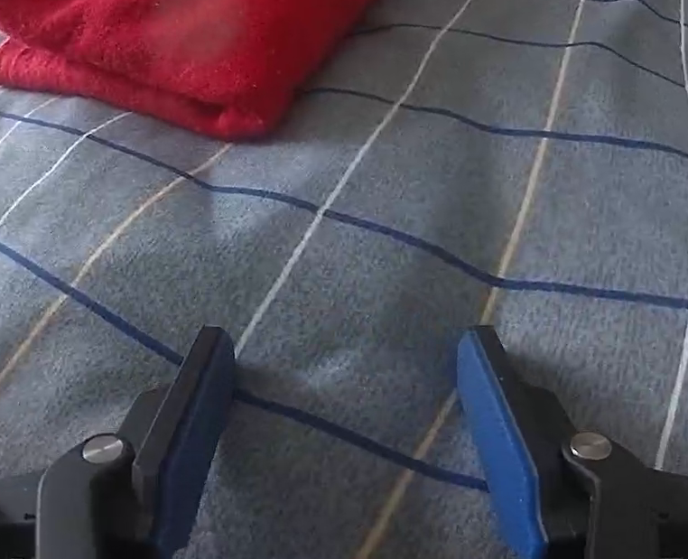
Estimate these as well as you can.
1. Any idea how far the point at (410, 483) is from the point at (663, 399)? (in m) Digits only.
0.053
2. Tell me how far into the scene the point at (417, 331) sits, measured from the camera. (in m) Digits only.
0.118
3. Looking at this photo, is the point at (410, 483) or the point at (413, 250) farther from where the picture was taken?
point at (413, 250)
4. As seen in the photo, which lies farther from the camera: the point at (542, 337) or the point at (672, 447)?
point at (542, 337)
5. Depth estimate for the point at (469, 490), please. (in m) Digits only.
0.097
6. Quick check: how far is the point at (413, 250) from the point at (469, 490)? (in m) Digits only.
0.058
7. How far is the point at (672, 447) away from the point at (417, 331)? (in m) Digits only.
0.059
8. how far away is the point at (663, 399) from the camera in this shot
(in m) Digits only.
0.098
